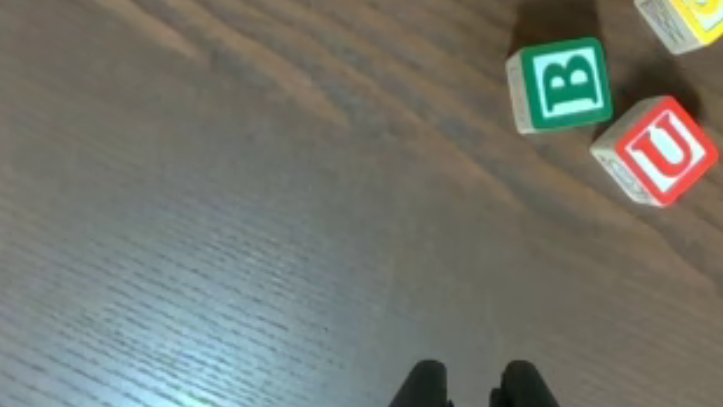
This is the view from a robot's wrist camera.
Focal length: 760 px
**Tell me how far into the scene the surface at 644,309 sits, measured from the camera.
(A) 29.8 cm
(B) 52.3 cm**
(A) 29.8 cm

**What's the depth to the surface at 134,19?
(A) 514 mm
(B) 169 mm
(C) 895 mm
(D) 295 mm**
(D) 295 mm

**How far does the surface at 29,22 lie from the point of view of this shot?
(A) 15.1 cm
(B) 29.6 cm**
(B) 29.6 cm

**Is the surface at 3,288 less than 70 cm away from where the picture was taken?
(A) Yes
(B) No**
(A) Yes

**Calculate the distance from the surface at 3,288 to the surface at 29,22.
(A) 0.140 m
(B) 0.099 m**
(B) 0.099 m

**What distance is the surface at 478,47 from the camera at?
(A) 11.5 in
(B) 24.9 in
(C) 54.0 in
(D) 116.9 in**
(A) 11.5 in

